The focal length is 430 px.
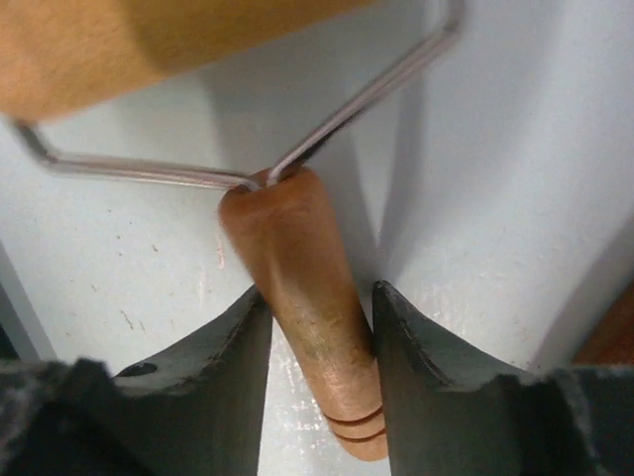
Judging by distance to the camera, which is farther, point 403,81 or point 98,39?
point 403,81

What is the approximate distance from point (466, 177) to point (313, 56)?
0.057 m

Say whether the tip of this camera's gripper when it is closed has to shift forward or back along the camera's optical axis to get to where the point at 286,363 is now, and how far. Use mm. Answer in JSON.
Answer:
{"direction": "forward", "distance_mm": 23}

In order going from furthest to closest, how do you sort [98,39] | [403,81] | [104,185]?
[104,185]
[403,81]
[98,39]

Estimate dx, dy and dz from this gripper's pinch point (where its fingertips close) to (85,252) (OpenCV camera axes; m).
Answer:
(-0.084, -0.013, 0.003)

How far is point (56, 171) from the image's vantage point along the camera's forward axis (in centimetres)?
13.7

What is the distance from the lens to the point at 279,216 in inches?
4.14

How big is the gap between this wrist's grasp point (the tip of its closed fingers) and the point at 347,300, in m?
0.028

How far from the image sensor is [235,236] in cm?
11.0

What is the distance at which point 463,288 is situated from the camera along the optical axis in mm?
148

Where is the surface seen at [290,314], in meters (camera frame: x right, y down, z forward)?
(-0.007, 0.022, 0.120)

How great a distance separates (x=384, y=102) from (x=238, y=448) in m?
0.093

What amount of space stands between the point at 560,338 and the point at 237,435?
0.415ft

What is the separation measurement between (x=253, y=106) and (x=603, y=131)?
99 mm

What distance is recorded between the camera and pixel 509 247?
13.8 centimetres

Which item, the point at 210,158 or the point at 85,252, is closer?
the point at 210,158

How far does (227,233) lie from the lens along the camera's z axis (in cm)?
11.2

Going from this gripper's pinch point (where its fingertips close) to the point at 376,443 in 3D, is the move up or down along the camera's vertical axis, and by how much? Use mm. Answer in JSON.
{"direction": "down", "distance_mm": 53}

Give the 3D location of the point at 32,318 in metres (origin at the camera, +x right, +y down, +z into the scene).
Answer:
(-0.114, 0.032, 0.171)

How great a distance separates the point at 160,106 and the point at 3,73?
0.144 feet

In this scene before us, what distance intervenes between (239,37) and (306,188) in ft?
0.122

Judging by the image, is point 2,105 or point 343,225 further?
point 343,225

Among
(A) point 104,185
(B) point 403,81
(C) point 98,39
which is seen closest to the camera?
(C) point 98,39

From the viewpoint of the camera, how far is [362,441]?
0.147 m

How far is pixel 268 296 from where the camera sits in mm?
119

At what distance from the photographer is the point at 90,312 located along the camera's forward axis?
0.547 ft

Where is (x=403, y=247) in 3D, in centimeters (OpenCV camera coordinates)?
(2.9, 0.3, 14.1)
